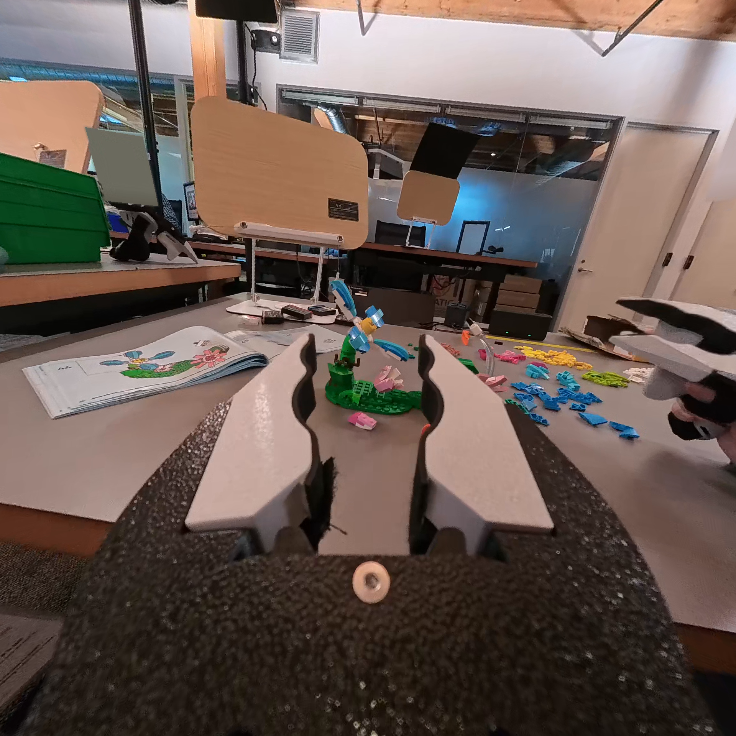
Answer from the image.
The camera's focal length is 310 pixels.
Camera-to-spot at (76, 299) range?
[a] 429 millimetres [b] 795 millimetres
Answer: a
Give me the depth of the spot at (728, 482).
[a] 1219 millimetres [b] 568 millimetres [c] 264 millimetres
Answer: c
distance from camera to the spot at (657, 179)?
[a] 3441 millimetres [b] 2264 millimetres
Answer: a
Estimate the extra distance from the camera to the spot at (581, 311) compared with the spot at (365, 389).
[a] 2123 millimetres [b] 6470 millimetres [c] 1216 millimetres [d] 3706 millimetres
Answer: d
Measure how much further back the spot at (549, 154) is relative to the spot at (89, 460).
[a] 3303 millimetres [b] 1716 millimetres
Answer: a
